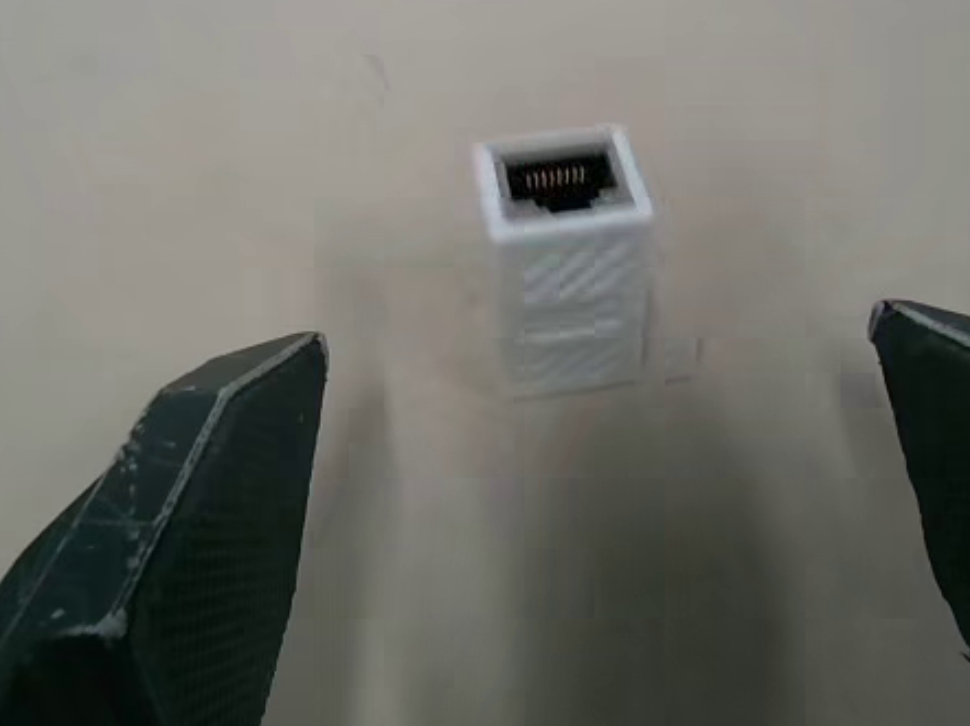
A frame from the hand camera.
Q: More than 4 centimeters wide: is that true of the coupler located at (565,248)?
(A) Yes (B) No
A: B
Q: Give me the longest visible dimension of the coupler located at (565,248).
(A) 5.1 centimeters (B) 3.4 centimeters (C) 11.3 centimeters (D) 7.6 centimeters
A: B
